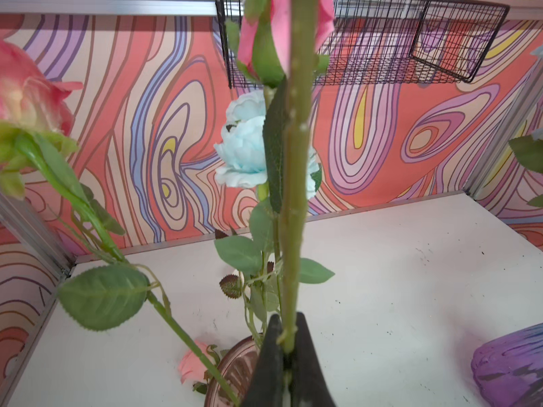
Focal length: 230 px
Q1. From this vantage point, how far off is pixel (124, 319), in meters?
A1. around 0.140 m

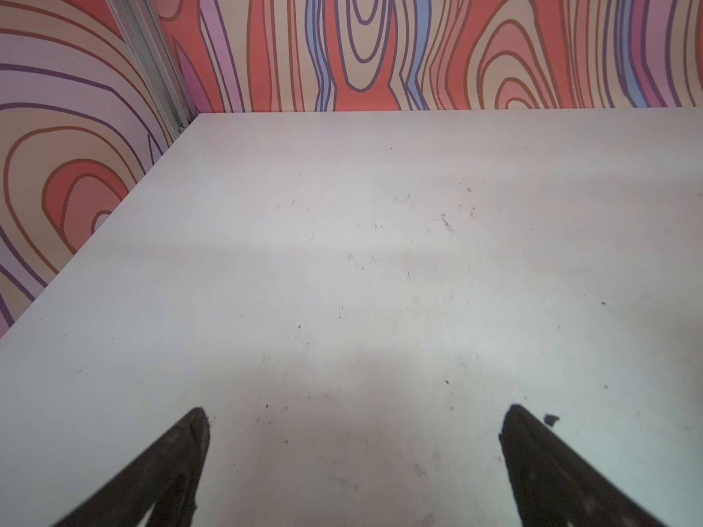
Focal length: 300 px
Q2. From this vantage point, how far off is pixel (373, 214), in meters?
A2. around 0.259 m

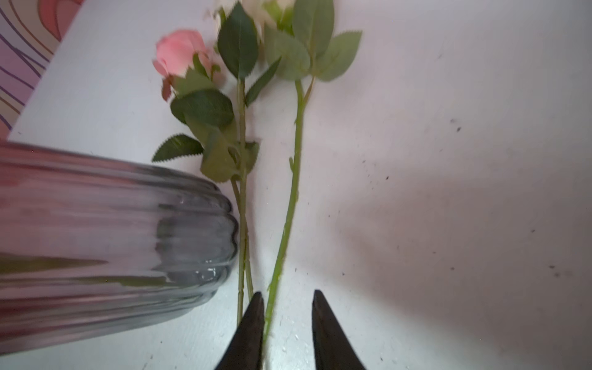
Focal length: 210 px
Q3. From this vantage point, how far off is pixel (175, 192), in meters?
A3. around 0.122 m

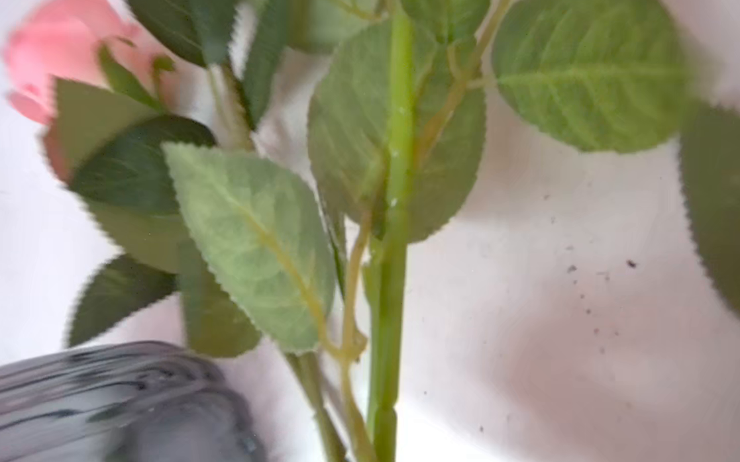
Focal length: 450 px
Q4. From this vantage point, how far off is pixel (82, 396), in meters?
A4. around 0.120 m

